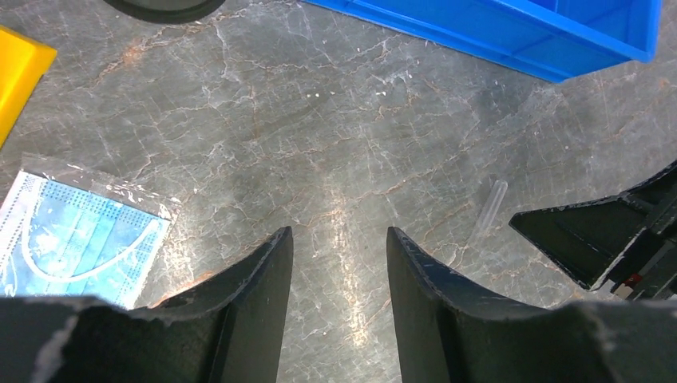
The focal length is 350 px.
> Going 3 inches along the direction the fingers point: short of the mask seen at (81,242) still?
[A] Yes
[B] No
B
> How far is the blue divided tray seen at (556,39) laterally from where the fingertips are?
[A] right by 7 inches
[B] left by 7 inches
A
> Forward gap along the tool axis between gripper tips and the blue divided tray seen at (556,39)?
[A] 14 inches
[B] 2 inches
[C] 4 inches
[D] 8 inches
D
> Side of the mask seen at (81,242) with respect to the end effector: left or right?
[A] left
[B] right
A
